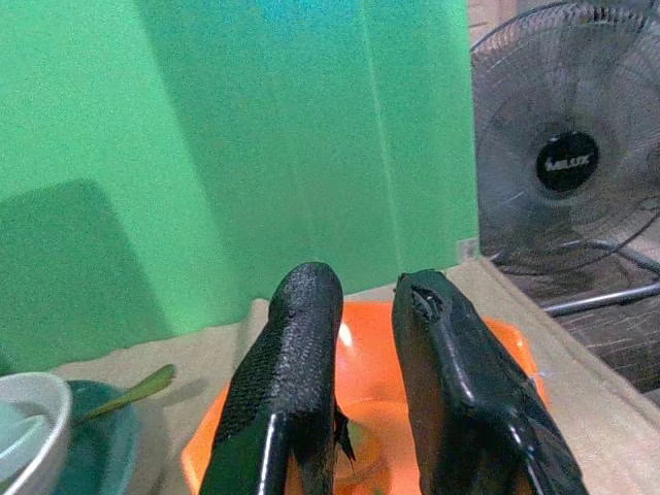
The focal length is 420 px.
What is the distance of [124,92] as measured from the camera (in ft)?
1.082

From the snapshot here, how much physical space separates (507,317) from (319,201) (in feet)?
0.627

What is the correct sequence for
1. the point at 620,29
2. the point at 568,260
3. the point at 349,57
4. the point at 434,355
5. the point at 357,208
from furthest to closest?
the point at 568,260, the point at 620,29, the point at 357,208, the point at 349,57, the point at 434,355

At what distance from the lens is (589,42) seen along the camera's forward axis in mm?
618

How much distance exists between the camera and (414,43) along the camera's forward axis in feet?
1.113

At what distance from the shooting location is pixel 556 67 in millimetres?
629

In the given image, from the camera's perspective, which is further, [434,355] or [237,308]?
[237,308]

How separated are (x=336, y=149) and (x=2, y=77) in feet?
0.861

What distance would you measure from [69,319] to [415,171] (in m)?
0.355

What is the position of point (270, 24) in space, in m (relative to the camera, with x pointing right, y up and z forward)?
(-0.048, 0.175, 0.322)

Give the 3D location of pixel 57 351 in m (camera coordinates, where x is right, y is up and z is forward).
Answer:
(-0.273, -0.100, 0.412)

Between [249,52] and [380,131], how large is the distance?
0.408ft

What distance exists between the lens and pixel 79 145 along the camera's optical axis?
0.341 metres

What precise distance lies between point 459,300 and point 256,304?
0.349m

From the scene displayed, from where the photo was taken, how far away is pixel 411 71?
347 mm

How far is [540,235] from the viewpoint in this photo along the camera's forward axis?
2.564 feet

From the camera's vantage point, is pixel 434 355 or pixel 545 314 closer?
pixel 434 355

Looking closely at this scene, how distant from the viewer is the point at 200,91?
13.20 inches

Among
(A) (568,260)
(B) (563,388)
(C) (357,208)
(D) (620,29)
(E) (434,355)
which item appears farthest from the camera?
(A) (568,260)

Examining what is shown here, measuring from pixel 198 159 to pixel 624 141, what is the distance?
2.215 ft

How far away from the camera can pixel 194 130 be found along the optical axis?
0.346m

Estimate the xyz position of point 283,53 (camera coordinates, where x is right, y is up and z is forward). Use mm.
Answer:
(-40, 156, 331)
